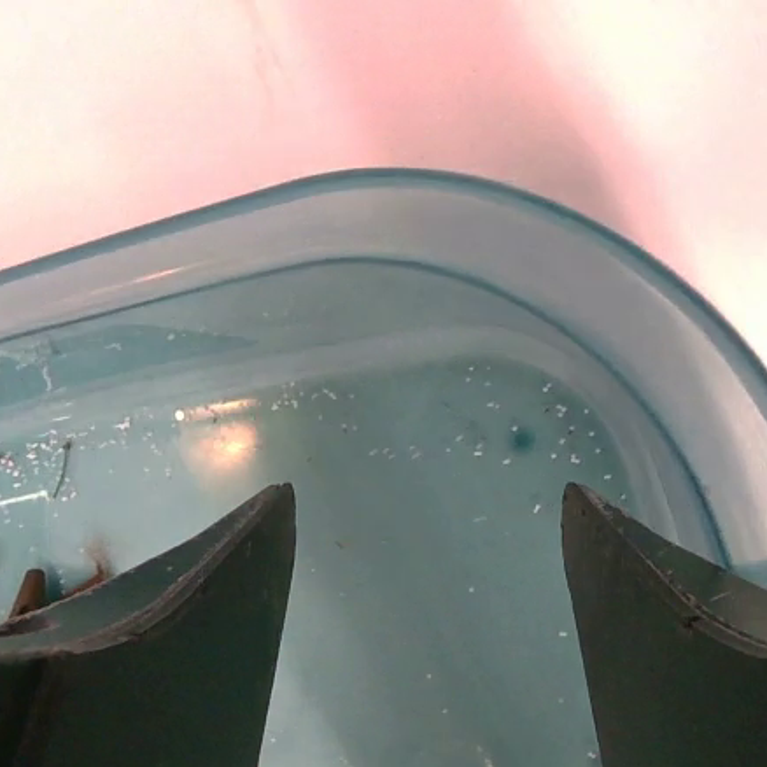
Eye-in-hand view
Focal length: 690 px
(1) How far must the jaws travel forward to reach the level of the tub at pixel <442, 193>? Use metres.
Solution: 0.083 m
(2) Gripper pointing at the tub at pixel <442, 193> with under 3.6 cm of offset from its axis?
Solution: yes
